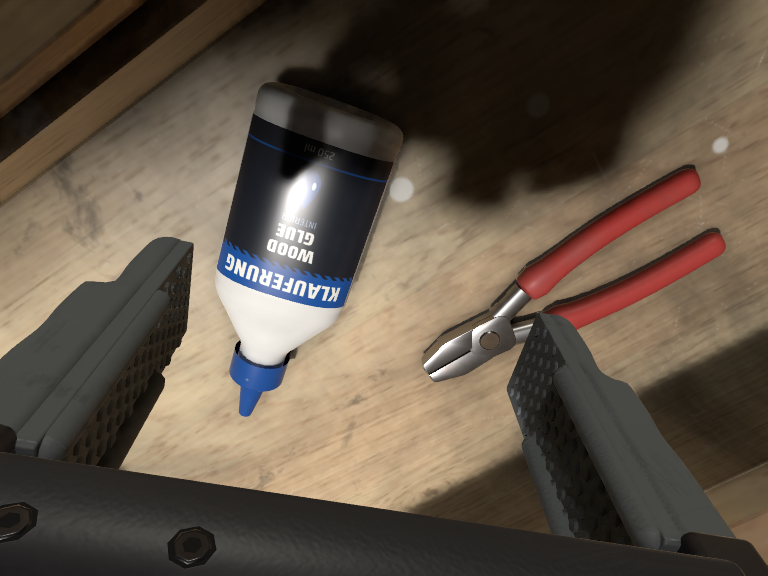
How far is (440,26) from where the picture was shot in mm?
245

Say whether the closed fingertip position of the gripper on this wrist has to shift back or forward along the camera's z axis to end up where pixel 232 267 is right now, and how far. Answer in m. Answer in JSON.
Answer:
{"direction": "forward", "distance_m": 0.096}

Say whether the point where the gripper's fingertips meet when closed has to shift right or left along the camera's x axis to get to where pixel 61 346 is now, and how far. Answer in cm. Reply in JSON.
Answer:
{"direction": "left", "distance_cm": 4.9}

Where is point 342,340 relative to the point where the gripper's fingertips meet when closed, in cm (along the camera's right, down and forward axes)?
(-1.8, 2.1, 15.8)

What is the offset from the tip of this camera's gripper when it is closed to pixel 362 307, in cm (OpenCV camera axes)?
(-0.6, 0.2, 14.9)

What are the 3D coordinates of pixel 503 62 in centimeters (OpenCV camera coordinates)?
(5.6, -10.5, 25.3)

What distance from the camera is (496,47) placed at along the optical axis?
250 millimetres

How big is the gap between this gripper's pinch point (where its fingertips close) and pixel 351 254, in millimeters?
99

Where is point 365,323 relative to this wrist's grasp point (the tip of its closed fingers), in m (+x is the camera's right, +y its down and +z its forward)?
(-0.004, 0.011, 0.154)

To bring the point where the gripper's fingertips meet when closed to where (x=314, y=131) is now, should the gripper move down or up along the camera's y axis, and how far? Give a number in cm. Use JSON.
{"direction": "up", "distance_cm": 7.3}

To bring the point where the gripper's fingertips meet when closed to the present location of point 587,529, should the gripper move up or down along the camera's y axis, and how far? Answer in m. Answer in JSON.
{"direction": "down", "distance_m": 0.039}

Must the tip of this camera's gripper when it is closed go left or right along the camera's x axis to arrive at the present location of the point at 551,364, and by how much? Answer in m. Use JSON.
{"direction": "right", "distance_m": 0.048}

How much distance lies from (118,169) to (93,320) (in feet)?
0.630

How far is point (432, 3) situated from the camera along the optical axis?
0.241 metres

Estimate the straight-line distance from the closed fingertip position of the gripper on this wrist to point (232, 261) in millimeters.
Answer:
116

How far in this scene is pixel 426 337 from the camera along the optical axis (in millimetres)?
313

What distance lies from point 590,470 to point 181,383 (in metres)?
0.263

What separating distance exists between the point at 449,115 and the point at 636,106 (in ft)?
0.301

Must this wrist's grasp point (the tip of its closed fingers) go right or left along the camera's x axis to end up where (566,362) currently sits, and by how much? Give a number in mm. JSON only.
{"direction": "right", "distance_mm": 50}

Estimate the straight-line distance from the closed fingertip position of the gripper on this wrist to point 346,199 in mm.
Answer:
94
